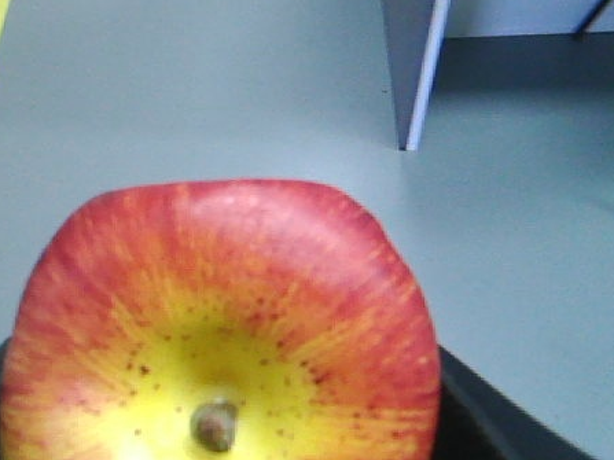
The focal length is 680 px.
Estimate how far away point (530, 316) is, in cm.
120.5
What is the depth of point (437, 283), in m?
1.258
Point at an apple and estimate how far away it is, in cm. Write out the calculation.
Pixel: (220, 396)
Endpoints: (4, 375), (438, 375)
Size in pixels = 438 - 4 = 434 px
Real size ≈ 6.7 cm
Distance = focal length × real size / size in pixels = 680 × 6.7 / 434 = 10.5 cm
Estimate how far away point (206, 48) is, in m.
1.637
